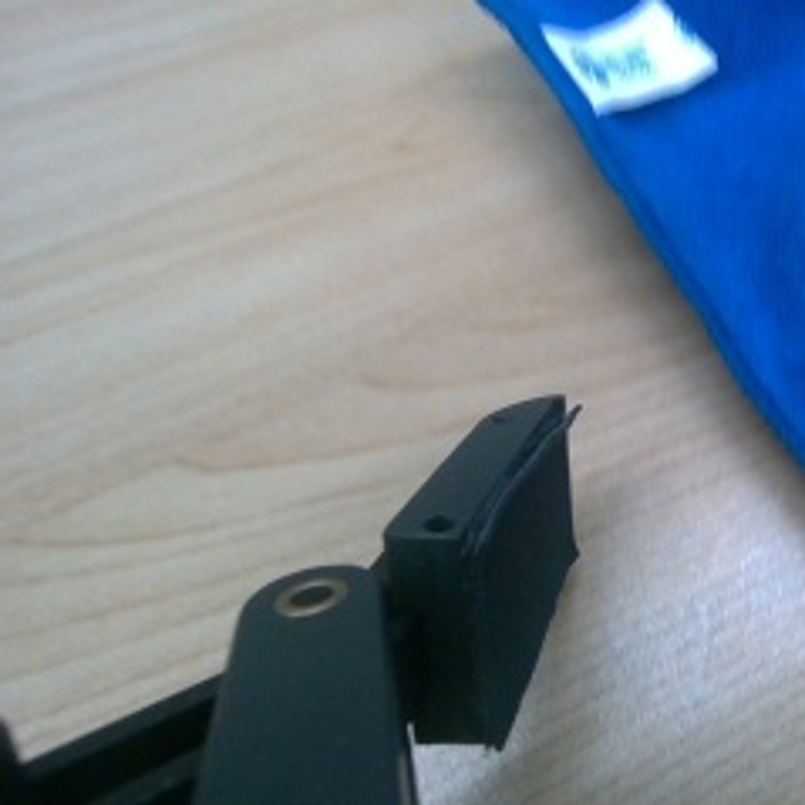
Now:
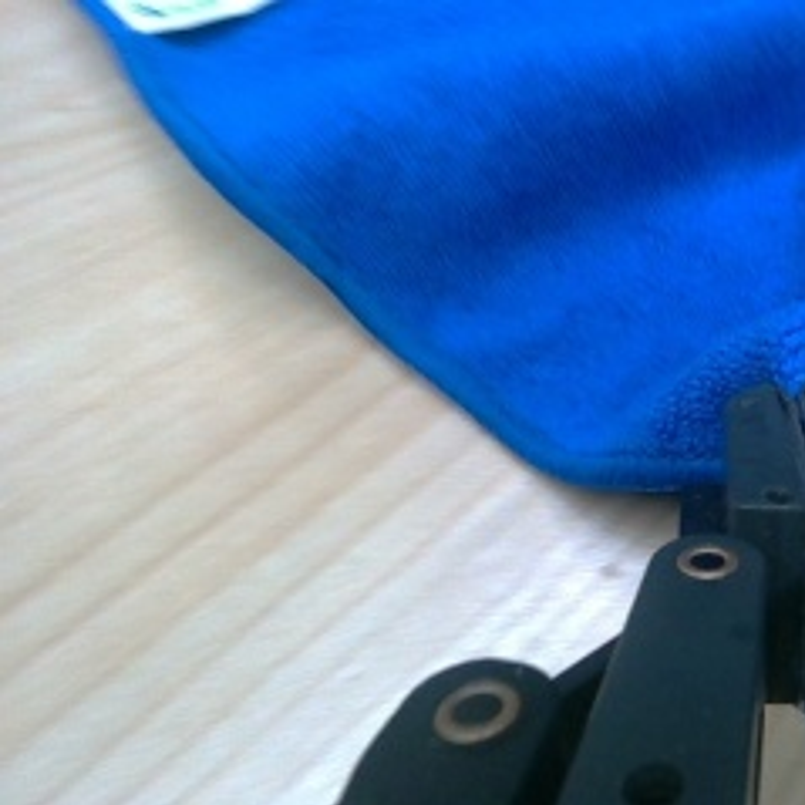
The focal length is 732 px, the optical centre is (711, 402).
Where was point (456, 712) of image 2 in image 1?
on the gripper
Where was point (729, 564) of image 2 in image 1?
on the gripper
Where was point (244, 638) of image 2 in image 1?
out of view
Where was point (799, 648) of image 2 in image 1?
on the gripper
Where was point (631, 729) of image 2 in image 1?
on the gripper
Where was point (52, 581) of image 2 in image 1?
out of view
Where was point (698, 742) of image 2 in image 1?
on the gripper
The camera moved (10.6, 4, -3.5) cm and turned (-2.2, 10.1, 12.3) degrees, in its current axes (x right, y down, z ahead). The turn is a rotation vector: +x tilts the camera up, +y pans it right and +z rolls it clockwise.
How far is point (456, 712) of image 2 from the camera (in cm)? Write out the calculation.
Match in image 1: it moves with the camera, so can't triangulate
Depth ~ 5.7 cm
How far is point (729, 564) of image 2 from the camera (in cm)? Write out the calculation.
Match in image 1: it moves with the camera, so can't triangulate
Depth ~ 7.2 cm
